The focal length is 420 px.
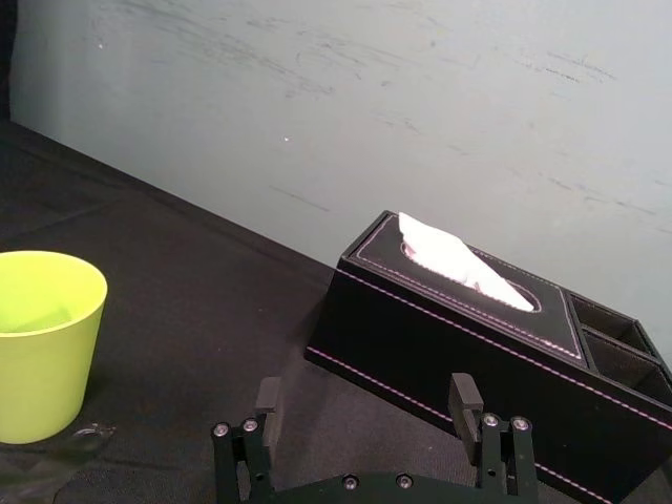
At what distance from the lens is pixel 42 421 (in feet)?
0.658

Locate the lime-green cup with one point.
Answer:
(43, 342)

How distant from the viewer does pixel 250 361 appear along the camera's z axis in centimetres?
30.1

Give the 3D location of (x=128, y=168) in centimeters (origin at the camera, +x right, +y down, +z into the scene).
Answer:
(-42.6, -18.2, 82.8)

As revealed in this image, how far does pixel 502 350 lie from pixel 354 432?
11.1 centimetres

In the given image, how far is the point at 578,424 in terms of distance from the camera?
0.857 ft

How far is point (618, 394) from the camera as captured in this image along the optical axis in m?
0.245

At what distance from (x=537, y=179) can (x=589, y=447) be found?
0.419 m

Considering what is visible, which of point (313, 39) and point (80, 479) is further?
point (313, 39)

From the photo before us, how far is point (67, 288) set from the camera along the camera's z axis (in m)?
0.218

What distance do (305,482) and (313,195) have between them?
1.750ft

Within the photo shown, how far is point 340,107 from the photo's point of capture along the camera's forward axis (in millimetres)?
644

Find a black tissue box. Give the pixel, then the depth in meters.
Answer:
[471, 335], 0.265 meters

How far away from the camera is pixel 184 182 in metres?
0.794

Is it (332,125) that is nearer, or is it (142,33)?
(332,125)

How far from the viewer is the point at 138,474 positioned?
210 mm

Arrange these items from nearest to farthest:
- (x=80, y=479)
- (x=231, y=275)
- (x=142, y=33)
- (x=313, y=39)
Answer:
(x=80, y=479), (x=231, y=275), (x=313, y=39), (x=142, y=33)

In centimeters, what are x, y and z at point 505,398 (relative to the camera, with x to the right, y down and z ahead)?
(11.0, 9.3, 27.3)

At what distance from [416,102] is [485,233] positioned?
22.5 centimetres
